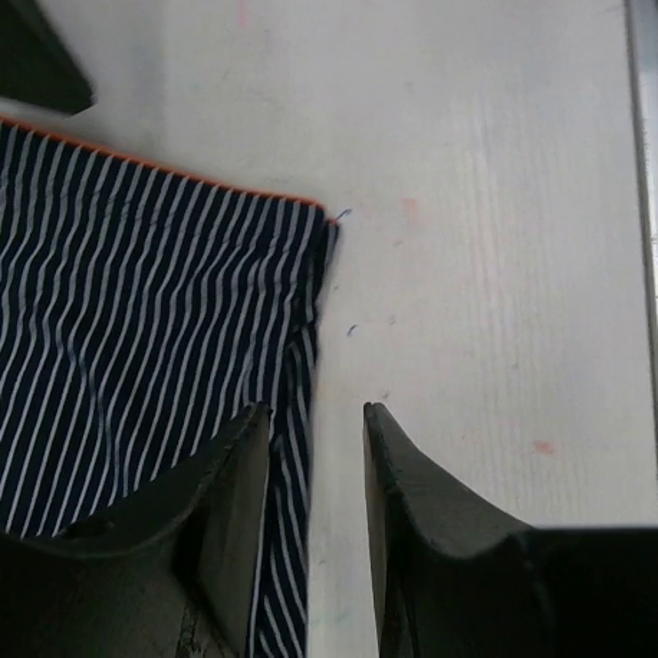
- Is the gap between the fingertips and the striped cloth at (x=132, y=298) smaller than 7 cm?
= No
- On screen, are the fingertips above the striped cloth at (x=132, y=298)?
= No
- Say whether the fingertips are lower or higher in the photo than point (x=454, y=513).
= Higher
